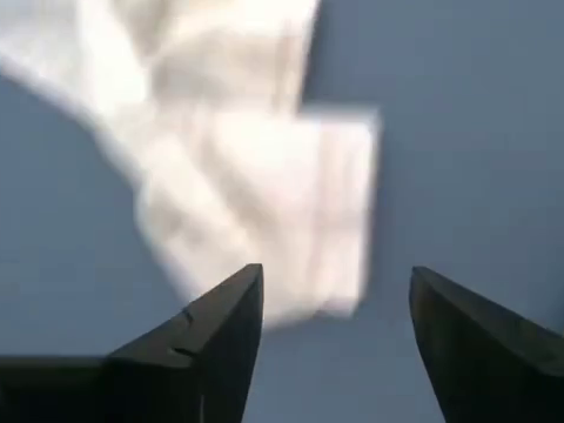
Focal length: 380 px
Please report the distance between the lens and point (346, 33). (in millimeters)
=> 248 mm from the camera.
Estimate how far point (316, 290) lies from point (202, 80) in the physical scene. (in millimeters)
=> roughly 170 mm
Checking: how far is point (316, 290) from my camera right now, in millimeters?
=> Estimated at 276 mm.
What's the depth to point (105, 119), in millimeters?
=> I'd estimate 291 mm.
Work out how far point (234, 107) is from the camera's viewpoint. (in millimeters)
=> Roughly 269 mm from the viewpoint.
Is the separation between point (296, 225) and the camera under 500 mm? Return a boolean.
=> true
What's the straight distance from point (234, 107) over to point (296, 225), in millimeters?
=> 93 mm or so.
